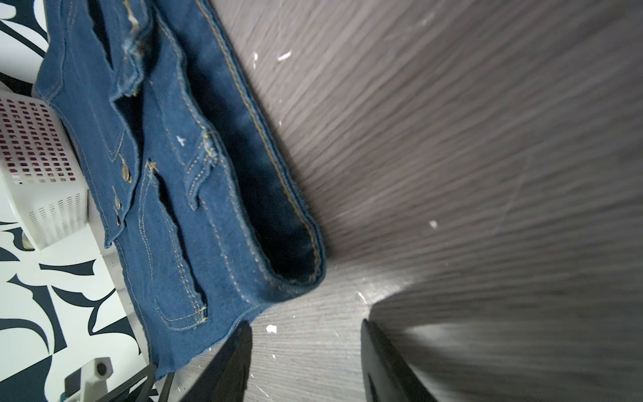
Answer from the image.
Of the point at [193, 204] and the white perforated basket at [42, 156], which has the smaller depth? the point at [193, 204]
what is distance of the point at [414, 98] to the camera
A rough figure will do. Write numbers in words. sixty-four millimetres
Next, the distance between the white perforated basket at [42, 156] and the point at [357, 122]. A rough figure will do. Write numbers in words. six hundred twenty-one millimetres
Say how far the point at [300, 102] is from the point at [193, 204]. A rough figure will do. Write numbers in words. ninety-one millimetres
